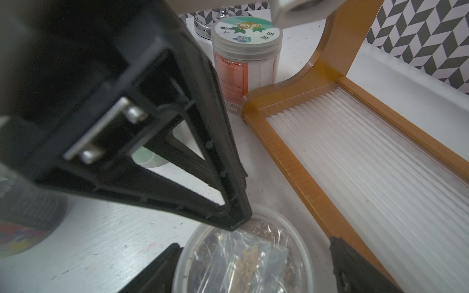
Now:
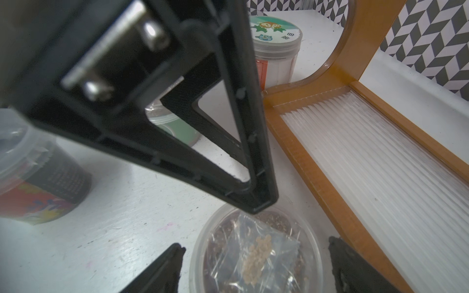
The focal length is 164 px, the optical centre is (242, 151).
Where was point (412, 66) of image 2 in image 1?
[400, 57]
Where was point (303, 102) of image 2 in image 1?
[290, 102]
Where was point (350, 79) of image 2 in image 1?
[336, 75]
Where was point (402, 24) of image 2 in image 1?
[388, 15]
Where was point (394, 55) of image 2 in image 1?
[381, 47]
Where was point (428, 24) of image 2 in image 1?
[413, 14]
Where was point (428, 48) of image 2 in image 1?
[415, 38]
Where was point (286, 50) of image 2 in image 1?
[266, 51]
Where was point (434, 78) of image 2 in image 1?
[422, 67]
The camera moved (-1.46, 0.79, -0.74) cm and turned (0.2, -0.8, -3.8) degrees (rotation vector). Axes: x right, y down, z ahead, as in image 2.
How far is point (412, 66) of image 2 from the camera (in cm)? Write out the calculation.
Same point in image 1: (400, 57)
Lens distortion: small, but non-square pixels can throw off triangulation
Depth by eye ≈ 37.8 cm
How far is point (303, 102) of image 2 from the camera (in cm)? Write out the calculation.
Same point in image 1: (290, 102)
Lens distortion: small
Without the rotation = (290, 102) rotated by (-0.2, 0.8, 3.8) degrees = (296, 106)
Parallax in x = 296 - 303 = -7 px, too small to triangulate
Depth by eye ≈ 25.1 cm
